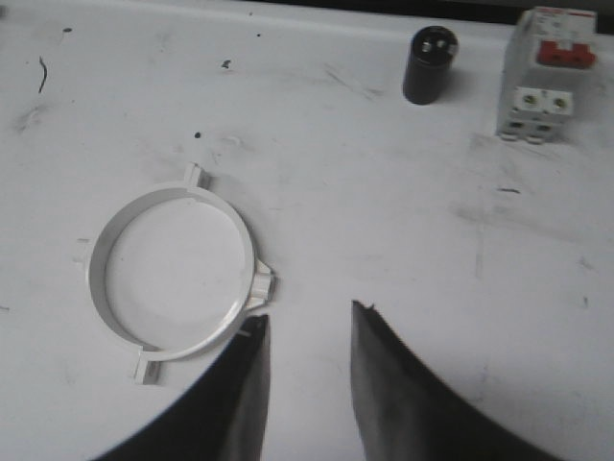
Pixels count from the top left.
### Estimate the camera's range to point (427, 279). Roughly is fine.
32 centimeters

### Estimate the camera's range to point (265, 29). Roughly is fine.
39 centimeters

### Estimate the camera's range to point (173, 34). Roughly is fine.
40 centimeters

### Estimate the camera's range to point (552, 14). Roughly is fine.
29 centimeters

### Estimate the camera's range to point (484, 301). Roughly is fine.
31 centimeters

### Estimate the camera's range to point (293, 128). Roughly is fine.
36 centimeters

